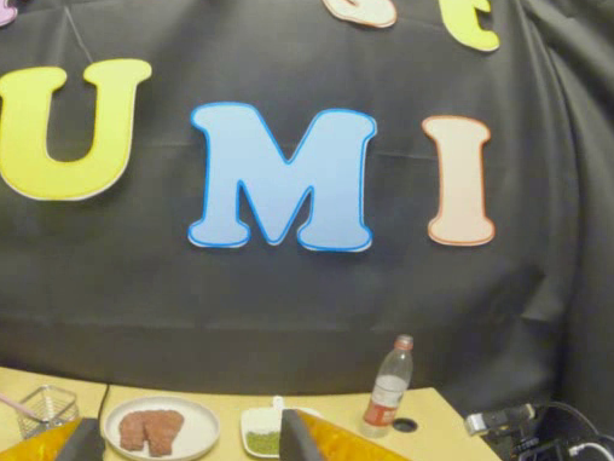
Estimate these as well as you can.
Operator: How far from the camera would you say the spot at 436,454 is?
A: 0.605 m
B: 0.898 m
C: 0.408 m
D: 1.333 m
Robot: A
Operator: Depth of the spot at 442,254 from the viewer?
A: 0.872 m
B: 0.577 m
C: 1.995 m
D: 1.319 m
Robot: A
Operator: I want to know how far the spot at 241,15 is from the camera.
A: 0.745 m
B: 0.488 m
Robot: A
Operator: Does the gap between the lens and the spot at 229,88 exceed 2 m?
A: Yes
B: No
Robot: B
